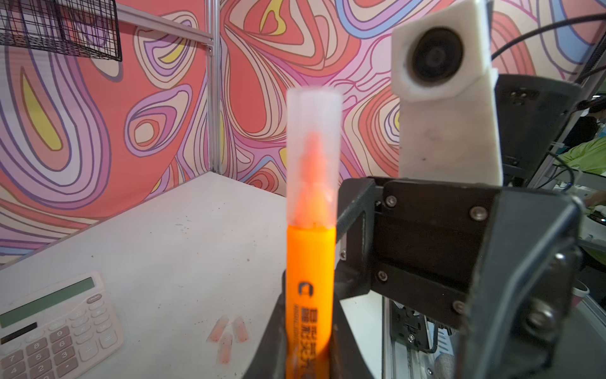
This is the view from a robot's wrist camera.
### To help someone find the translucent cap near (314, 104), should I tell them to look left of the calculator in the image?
No.

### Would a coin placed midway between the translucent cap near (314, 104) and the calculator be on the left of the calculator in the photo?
No.

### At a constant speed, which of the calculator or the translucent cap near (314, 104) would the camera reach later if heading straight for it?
The calculator.

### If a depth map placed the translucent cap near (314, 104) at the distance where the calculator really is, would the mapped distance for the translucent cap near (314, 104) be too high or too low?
Too high.

